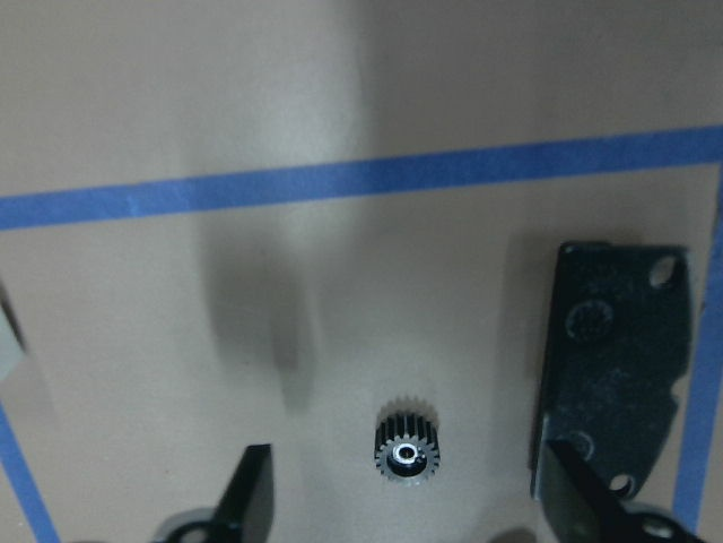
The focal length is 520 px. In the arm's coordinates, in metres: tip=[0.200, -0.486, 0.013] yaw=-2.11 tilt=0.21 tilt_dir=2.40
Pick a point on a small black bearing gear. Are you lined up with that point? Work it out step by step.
Small black bearing gear: at (404, 447)
Going straight down, the gripper lands at: (404, 437)
Error right in the picture ≈ 0.000 m
Error up in the picture ≈ -0.004 m
Picture right, in the arm's axes = (cos(yaw), sin(yaw)) = (cos(-2.11), sin(-2.11)) = (-0.513, -0.858)
Picture up, in the arm's axes = (-sin(yaw), cos(yaw)) = (0.858, -0.513)
Move = error right × picture right + error up × picture up = 0.000 × (-0.513, -0.858) + (-0.004) × (0.858, -0.513) = (-0.003, 0.002) m
New position = tip + move = (0.200, -0.486) + (-0.003, 0.002) = (0.197, -0.484) m
Length of the move = √((-0.003)² + 0.002²) = 0.004 m
Lined up (within 0.02 m)? 0.004 < 0.02, so yes
